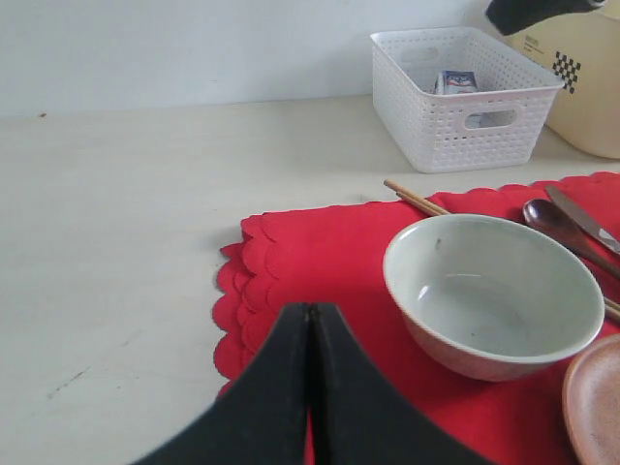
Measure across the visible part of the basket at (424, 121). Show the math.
Physical span: about 21.8 cm
Edge pixels: (374, 104), (556, 92)
Span in the image = sqrt((556 - 374)^2 + (104 - 92)^2) = 182 px
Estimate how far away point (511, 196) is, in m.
0.454
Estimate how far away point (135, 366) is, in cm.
31.5
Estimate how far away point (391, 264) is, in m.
0.322
